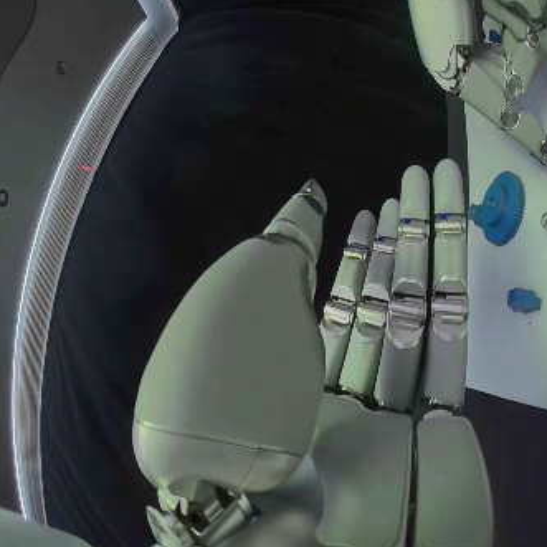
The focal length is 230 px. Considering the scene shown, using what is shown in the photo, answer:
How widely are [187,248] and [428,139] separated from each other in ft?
2.682

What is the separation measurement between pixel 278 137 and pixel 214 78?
483mm

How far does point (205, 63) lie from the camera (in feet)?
2.951

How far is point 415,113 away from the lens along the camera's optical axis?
0.565m

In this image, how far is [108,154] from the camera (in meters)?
0.976

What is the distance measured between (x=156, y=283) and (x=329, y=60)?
91.1 centimetres

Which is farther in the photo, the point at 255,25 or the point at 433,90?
the point at 255,25

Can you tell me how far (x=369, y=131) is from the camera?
1.976 feet

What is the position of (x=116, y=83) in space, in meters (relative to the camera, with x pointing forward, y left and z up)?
(0.950, 0.945, 0.870)

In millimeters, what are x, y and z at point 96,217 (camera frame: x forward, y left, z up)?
(883, 858, 205)

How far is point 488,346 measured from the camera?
0.140m

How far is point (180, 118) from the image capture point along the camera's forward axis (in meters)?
0.845

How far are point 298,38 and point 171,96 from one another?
643 millimetres

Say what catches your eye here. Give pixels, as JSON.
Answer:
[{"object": "smaller blue peg", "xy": [523, 299]}]

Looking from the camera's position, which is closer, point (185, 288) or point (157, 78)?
point (185, 288)

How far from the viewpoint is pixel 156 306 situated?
2.227 feet

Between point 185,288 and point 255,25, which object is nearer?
point 185,288

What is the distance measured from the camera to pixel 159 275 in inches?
27.53
